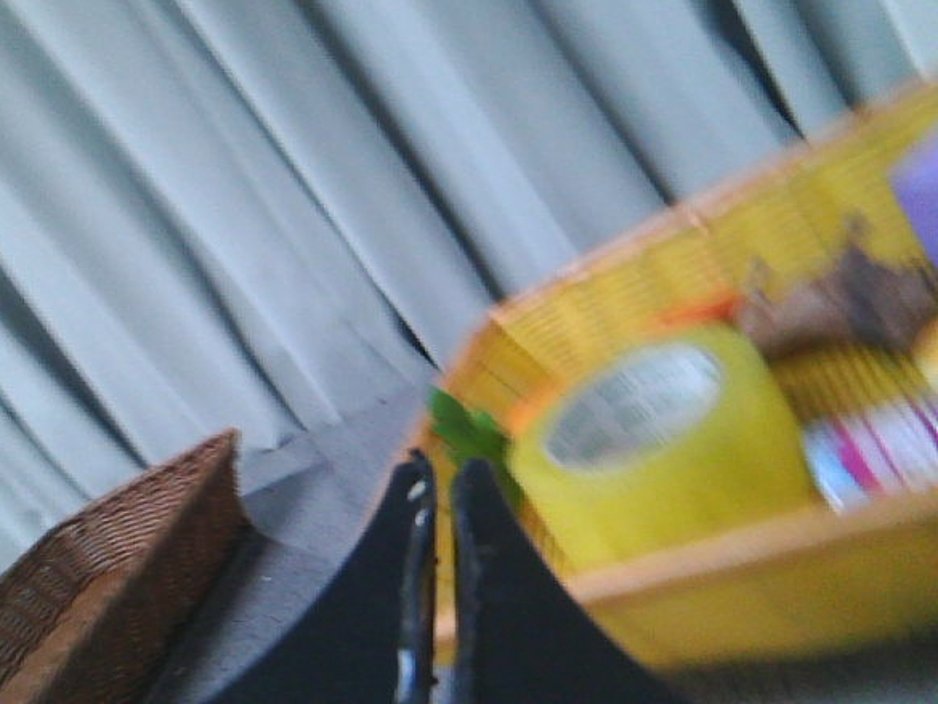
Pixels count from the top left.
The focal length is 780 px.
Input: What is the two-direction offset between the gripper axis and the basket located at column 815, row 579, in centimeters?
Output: 10.2 centimeters to the right, 7.1 centimeters down
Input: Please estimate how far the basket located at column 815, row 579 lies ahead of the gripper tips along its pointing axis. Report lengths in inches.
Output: ~2.8 inches
